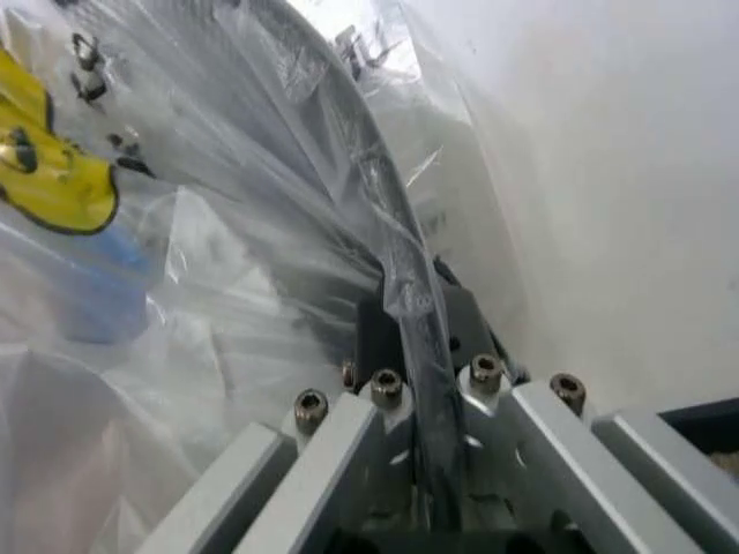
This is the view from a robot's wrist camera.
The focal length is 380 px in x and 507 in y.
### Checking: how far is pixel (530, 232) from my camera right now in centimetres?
35.0 cm

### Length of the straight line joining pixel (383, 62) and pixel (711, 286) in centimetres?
32.7 cm

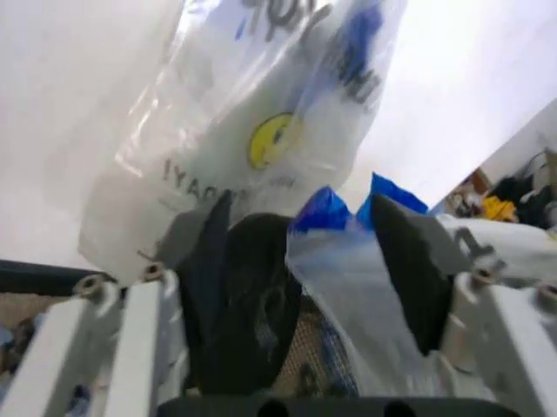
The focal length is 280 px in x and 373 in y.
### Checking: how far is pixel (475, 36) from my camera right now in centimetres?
36.8 cm

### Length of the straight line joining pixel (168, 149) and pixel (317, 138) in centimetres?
19.4 cm

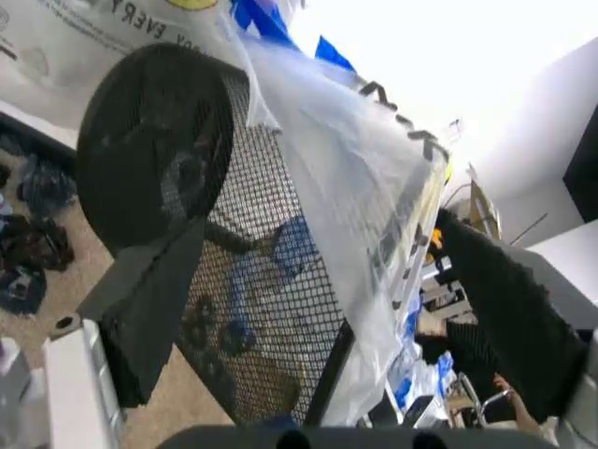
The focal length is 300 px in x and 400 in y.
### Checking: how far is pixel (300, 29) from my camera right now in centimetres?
37.5 cm

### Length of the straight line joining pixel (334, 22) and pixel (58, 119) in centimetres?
32.4 cm

